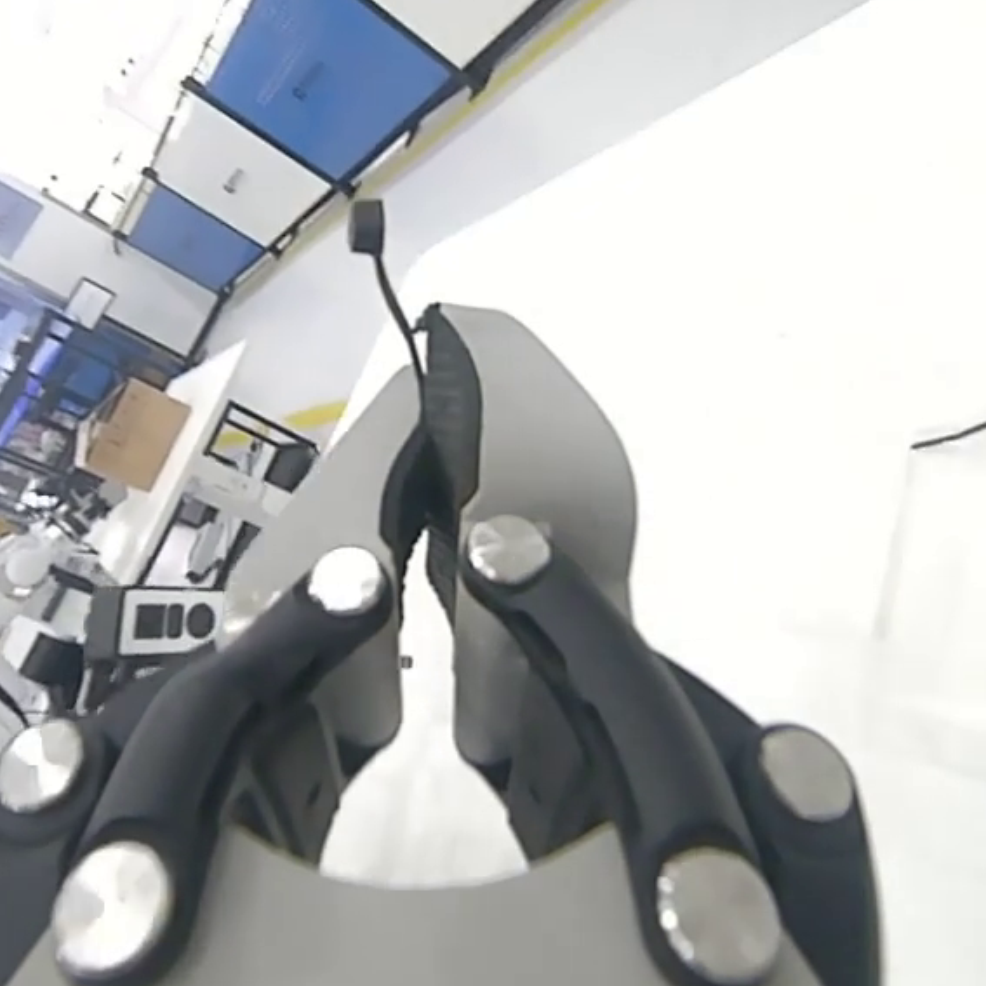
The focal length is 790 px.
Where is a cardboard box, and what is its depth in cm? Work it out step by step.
Location: (133, 433)
Endpoints: (108, 478), (154, 388)
Size in pixels = √((154 − 108)² + (478 − 388)²) = 101 px
Real size ≈ 22.7 cm
Depth = focal length × real size / size in pixels = 790 × 22.7 / 101 = 177.6 cm
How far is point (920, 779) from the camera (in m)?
0.240
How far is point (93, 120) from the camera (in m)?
5.204
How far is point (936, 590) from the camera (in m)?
0.264
